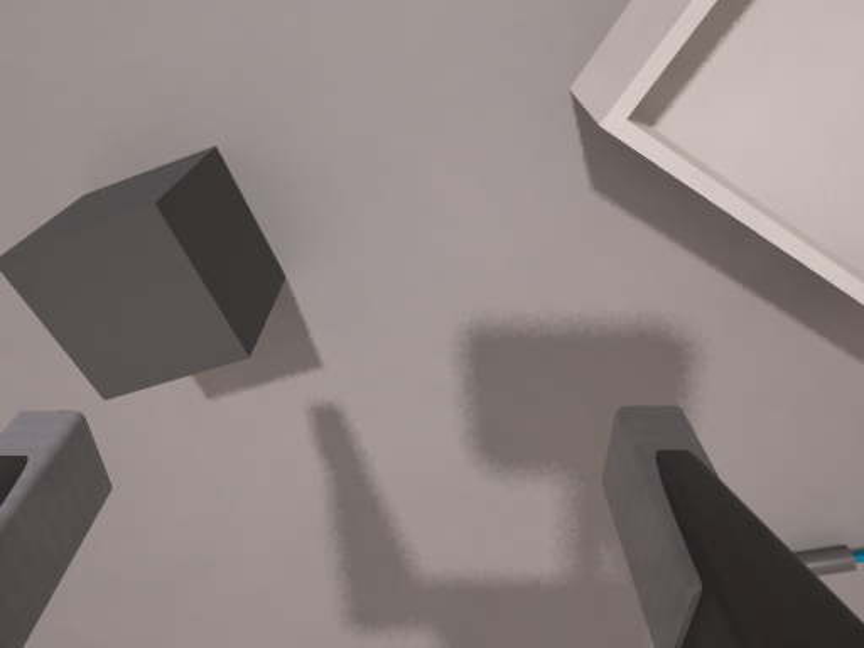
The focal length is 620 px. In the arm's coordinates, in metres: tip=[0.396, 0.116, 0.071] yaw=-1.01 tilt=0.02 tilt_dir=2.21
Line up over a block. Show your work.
Block: pixel (151, 275)
Going straight down, the gripper lands at: (394, 217)
Error right in the image ≈ -0.046 m
Error up in the image ≈ 0.003 m
Image right, in the arm's axes = (cos(yaw), sin(yaw)) = (cos(-1.01), sin(-1.01)) = (0.532, -0.847)
Image up, in the arm's axes = (-sin(yaw), cos(yaw)) = (0.847, 0.532)
Move = error right × image right + error up × image up = -0.046 × (0.532, -0.847) + 0.003 × (0.847, 0.532) = (-0.022, 0.041) m
Goal = tip + move = (0.396, 0.116) + (-0.022, 0.041) = (0.374, 0.157) m
Length of the move = √((-0.022)² + 0.041²) = 0.047 m
Lined up before the move (within 0.02 m)? 0.047 ≥ 0.02, so no
